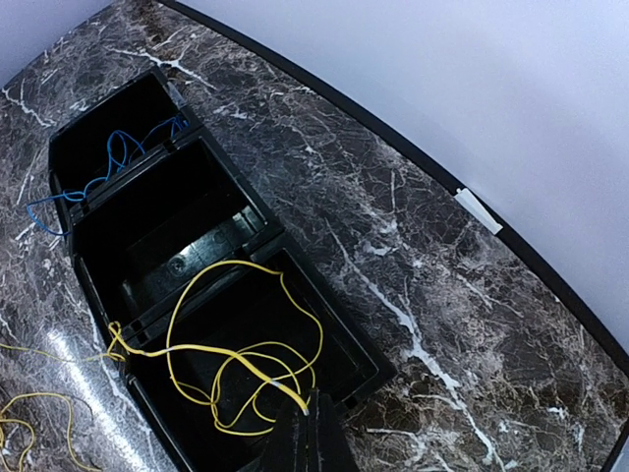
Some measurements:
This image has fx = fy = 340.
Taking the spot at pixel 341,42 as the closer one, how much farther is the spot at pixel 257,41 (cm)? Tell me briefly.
9.2 centimetres, approximately.
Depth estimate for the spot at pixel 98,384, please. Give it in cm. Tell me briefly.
Its depth is about 26.0 centimetres.
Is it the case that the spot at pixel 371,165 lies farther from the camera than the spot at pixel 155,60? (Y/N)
N
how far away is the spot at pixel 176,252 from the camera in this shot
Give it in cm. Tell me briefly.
I'd estimate 30.6 centimetres.
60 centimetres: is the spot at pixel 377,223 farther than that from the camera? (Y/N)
N
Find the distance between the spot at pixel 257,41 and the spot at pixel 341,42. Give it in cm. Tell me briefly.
Close to 15.5 centimetres.
